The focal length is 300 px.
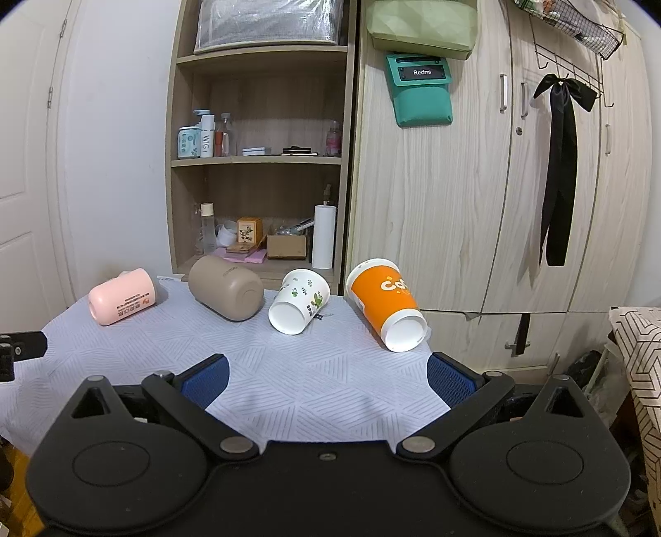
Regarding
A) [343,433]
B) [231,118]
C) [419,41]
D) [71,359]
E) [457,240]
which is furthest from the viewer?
[231,118]

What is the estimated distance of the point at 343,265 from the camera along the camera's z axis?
0.829 metres

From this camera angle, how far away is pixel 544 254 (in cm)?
71.4

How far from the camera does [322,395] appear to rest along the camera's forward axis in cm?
30.5

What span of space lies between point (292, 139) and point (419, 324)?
0.806 metres

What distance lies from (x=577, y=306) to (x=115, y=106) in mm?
1945

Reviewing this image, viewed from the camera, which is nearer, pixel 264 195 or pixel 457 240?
pixel 457 240

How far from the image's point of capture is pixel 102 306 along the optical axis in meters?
0.351

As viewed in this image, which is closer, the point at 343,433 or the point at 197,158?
the point at 343,433

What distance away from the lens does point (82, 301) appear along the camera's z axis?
42.8 centimetres

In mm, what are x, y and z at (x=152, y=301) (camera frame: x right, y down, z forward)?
(-270, 24, 425)

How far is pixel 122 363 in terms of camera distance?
30.5 centimetres

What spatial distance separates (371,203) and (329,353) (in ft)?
1.394

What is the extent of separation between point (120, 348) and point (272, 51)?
734mm

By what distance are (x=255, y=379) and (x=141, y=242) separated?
114.2 cm

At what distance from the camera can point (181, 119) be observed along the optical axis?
70.7 cm

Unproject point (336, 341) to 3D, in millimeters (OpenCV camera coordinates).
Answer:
(13, 73, 399)

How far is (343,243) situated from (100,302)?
0.601m

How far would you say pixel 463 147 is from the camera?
0.620m

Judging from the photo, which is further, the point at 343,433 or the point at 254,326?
the point at 254,326

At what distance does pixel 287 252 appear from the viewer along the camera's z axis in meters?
0.907

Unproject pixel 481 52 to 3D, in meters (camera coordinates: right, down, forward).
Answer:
(0.379, -0.569, 0.515)

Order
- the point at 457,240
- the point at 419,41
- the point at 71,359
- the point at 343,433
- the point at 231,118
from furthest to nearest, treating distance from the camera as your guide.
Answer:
the point at 231,118, the point at 457,240, the point at 419,41, the point at 71,359, the point at 343,433
